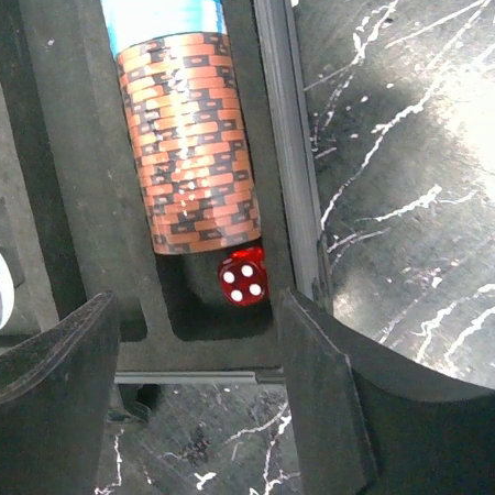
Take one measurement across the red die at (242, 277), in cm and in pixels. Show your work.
True size: about 1.8 cm
Endpoints: (220, 281), (266, 273)
Size in pixels = sqrt((266 - 220)^2 + (281 - 273)^2) = 47 px
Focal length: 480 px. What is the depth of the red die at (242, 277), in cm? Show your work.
Distance from the camera = focal length * true size / size in pixels = 480 * 1.8 / 47 = 18.4 cm
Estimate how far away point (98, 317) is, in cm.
11.8
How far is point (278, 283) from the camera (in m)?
0.17
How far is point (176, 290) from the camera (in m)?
0.19
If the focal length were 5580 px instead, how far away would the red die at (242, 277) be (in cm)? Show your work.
Distance from the camera = focal length * true size / size in pixels = 5580 * 1.8 / 47 = 213.7 cm
